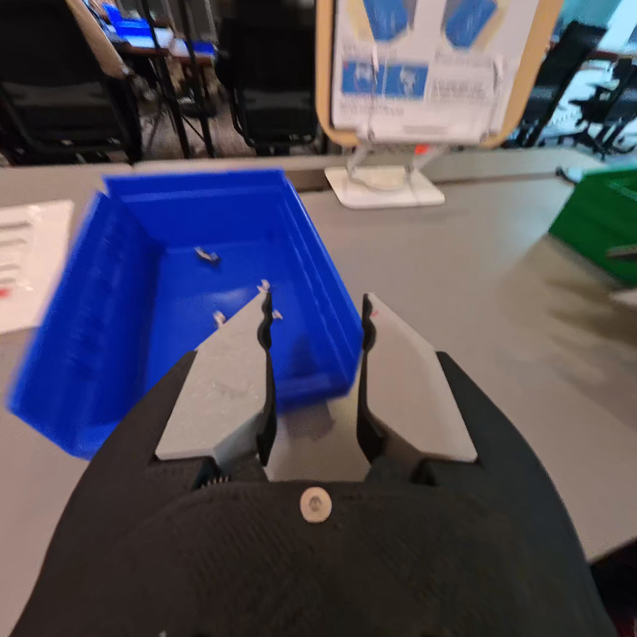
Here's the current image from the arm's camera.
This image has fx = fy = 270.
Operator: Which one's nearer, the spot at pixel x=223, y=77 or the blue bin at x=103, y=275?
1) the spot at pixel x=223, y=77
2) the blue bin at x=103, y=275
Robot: 2) the blue bin at x=103, y=275
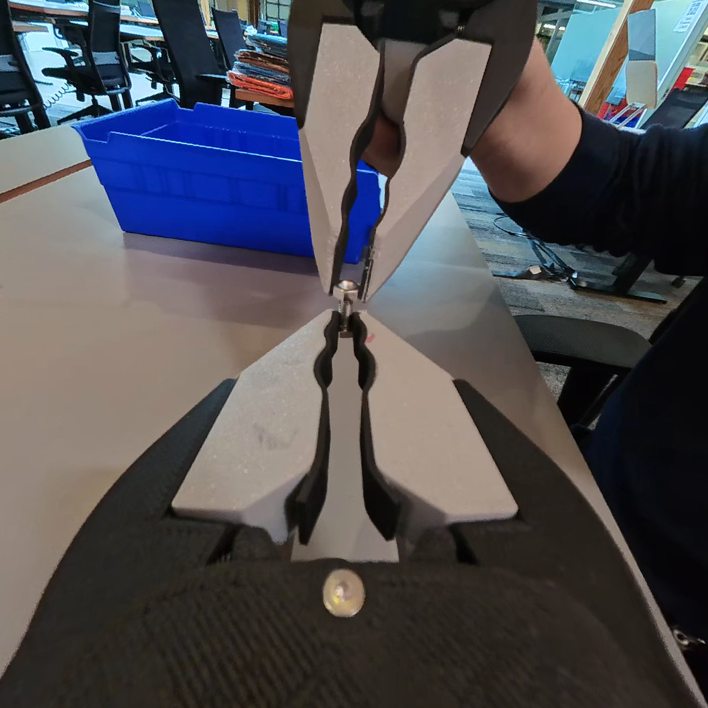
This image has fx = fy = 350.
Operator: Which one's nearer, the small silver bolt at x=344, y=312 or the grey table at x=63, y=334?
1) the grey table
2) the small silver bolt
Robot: 2) the small silver bolt
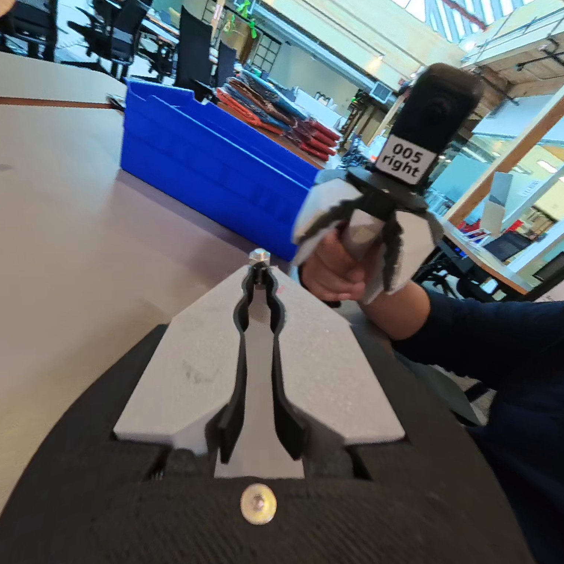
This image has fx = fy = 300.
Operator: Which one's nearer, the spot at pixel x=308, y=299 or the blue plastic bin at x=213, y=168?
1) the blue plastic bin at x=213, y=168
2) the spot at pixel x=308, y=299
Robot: 2) the spot at pixel x=308, y=299
